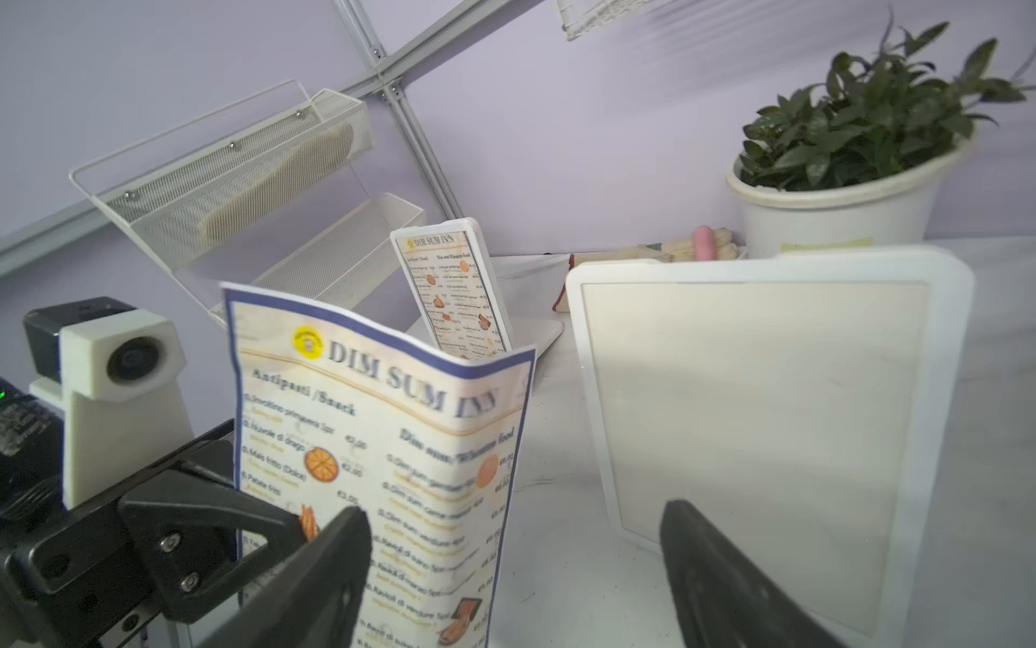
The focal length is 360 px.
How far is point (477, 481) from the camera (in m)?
0.142
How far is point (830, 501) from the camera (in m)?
0.189
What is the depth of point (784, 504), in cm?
20.6
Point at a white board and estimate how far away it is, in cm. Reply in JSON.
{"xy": [768, 376], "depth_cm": 18.4}
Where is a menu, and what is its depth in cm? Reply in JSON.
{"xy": [379, 424], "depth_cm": 13.8}
